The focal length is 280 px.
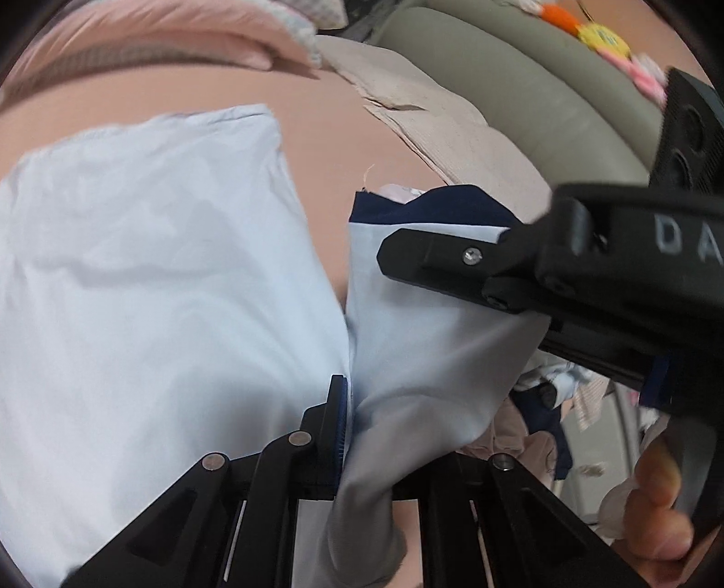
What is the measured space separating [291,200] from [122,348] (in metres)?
0.186

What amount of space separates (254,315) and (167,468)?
11.1cm

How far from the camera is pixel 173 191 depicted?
0.175 m

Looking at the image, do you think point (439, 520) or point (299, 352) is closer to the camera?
point (439, 520)

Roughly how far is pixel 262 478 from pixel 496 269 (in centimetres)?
8.2

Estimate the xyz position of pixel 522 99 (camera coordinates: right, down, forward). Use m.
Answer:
(0.463, -0.569, 0.568)

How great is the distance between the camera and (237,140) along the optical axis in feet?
0.777

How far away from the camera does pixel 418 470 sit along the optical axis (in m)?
0.068

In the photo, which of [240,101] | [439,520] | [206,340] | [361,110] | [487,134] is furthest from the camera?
[487,134]

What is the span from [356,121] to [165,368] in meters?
0.451

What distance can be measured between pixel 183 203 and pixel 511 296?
219 mm

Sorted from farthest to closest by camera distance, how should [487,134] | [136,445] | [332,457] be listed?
[487,134] > [136,445] > [332,457]

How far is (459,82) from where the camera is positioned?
70.0cm

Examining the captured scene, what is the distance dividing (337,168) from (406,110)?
1.143 ft

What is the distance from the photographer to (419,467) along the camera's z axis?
0.068m

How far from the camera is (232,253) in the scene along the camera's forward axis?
0.184 meters

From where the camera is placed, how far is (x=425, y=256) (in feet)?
0.285

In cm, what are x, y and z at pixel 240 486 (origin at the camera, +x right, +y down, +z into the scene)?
(-3.5, 5.4, 6.0)

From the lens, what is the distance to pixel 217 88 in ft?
1.011

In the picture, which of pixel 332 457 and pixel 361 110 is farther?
pixel 361 110

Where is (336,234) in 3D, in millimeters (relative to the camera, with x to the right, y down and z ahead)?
(-23, -53, 248)

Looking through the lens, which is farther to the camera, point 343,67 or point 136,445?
point 343,67

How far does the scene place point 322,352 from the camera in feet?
0.585
